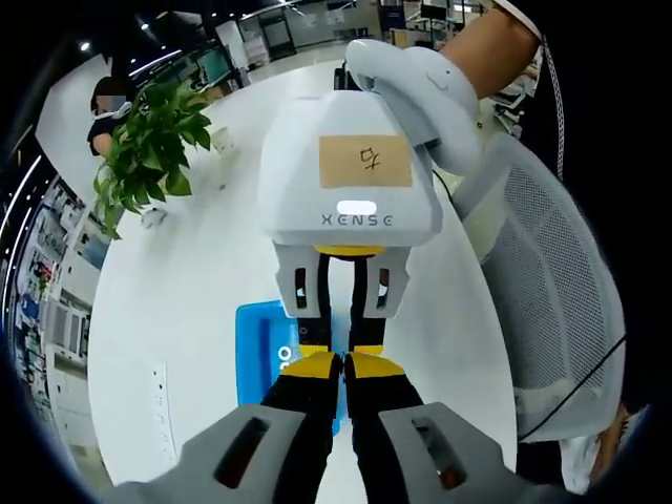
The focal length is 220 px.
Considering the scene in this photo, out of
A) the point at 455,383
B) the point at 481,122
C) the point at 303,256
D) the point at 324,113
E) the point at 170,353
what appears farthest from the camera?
the point at 481,122

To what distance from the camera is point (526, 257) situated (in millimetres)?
248

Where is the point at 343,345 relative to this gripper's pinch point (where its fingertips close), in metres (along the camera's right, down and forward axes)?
(0.001, 0.064, 0.157)

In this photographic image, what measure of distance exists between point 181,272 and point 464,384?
54.4cm

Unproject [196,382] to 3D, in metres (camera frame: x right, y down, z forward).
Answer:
(-0.241, 0.219, 0.266)

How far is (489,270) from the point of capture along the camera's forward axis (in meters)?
0.34

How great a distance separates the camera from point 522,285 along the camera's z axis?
256 millimetres

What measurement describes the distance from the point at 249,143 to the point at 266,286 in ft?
1.61

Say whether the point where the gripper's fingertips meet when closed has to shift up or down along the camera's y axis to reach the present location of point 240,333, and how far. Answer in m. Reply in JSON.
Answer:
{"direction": "down", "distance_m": 0.045}

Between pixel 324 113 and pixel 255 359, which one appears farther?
pixel 255 359

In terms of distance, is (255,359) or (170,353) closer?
(255,359)

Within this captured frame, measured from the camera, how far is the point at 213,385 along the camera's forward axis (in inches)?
10.33

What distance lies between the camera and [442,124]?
0.176 feet

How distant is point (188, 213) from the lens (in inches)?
18.82

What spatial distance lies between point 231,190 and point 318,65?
1194 millimetres

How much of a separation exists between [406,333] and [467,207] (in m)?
0.24

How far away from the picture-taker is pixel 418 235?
0.06 m

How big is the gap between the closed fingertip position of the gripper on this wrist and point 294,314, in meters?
0.04

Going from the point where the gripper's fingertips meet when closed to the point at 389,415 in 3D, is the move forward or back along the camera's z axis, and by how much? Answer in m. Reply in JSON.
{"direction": "back", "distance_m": 0.063}

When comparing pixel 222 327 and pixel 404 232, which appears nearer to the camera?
pixel 404 232

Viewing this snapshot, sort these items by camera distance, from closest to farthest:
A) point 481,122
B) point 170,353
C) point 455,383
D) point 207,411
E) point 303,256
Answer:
point 303,256
point 455,383
point 207,411
point 170,353
point 481,122

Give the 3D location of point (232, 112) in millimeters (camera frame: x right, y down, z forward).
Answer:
(-517, -670, 818)

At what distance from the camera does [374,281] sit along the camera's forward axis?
136mm

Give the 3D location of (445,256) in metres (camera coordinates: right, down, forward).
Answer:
(0.159, 0.006, 0.308)

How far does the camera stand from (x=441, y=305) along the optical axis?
0.902ft

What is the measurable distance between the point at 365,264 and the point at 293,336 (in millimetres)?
203

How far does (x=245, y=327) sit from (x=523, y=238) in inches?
16.61
